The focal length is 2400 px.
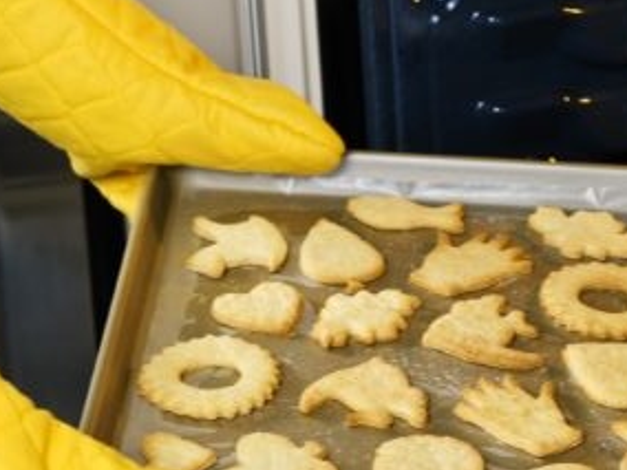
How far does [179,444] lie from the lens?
3.90 feet

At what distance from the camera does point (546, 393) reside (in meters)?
1.20

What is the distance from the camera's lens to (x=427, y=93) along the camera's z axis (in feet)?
4.78

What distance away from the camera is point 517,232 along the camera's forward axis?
1.34 metres

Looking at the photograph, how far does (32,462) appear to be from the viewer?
102 centimetres

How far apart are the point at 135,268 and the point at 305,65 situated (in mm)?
244

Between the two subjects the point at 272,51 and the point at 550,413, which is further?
the point at 272,51

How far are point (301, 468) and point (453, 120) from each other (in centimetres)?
36

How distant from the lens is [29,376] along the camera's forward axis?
1844 mm

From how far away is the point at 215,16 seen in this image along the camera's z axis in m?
1.60

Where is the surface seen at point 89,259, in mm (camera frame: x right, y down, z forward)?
(-157, 17, 1680)

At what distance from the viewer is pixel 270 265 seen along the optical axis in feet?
4.33

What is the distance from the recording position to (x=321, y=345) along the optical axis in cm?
126

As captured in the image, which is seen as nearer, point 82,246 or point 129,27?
point 129,27

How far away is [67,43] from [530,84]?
0.30 meters

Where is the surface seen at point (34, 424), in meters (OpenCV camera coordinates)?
(-0.12, 0.08, 1.04)

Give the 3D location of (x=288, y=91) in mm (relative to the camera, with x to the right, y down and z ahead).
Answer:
(-15, -83, 1392)

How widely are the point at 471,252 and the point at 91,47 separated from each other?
9.3 inches

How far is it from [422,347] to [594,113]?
0.26m

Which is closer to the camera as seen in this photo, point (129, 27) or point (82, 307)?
point (129, 27)

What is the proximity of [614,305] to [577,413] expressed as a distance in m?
0.10
